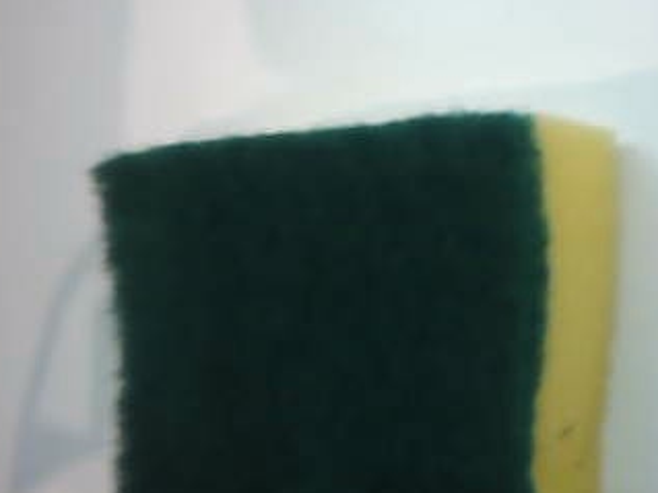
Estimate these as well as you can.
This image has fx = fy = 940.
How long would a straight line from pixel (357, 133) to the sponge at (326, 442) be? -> 40 mm
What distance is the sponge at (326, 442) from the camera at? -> 120 mm
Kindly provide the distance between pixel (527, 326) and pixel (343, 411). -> 28 mm
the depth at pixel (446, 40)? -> 143 mm
